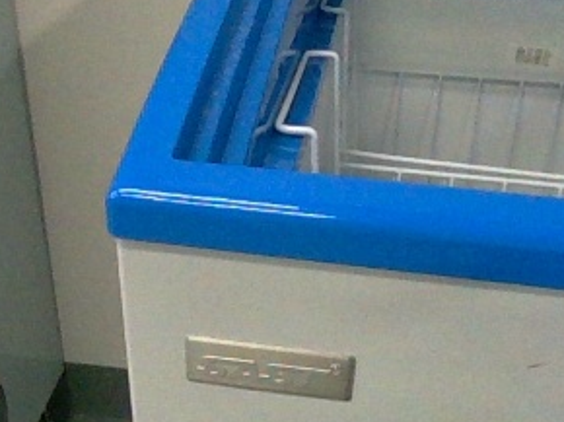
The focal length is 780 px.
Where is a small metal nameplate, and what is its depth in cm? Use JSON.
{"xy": [267, 370], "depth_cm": 33.4}
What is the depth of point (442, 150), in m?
0.848
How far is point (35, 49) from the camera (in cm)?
89.4
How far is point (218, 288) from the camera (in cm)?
31.7
